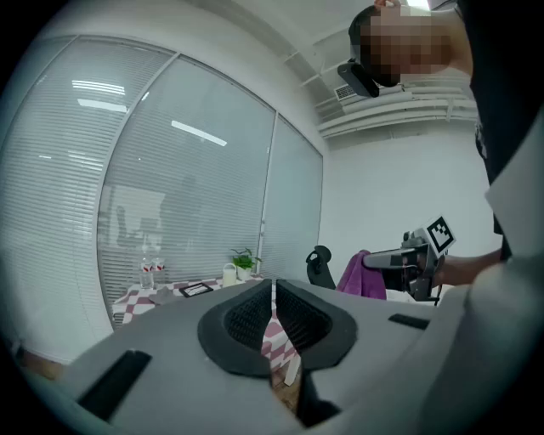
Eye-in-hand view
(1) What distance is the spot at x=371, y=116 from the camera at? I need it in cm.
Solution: I'd say 135.9 centimeters.
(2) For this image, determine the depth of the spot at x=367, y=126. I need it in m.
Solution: The depth is 1.471 meters.
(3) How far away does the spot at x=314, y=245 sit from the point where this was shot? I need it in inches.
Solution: I'd say 68.3 inches.
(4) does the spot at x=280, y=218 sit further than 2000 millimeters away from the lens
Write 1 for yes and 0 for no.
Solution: 0
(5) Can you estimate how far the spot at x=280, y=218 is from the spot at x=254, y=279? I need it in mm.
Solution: My estimate is 605 millimeters.
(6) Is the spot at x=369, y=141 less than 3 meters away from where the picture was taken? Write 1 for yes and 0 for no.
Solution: 1
